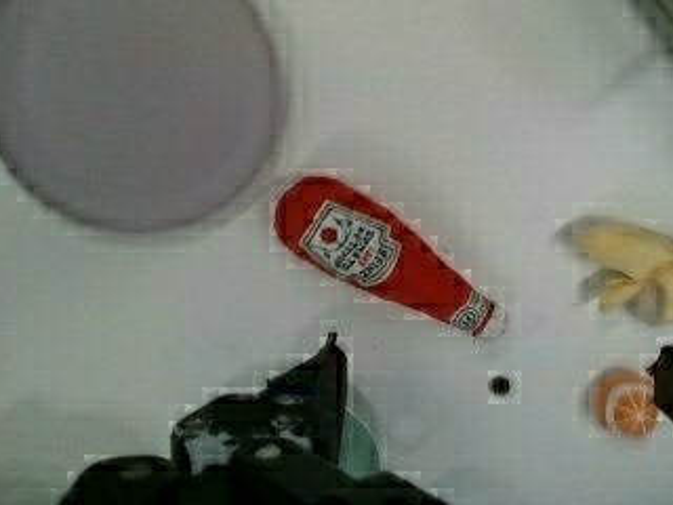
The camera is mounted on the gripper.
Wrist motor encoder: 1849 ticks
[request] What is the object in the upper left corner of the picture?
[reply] It looks like a round grey plate.
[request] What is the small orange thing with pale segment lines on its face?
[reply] A toy orange slice
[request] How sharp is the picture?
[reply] Soft and blocky, with low detail
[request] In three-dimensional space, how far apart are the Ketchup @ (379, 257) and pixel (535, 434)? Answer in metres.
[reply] Estimated: 0.202 metres.
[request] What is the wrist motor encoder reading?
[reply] The wrist motor encoder reads 1849 ticks.
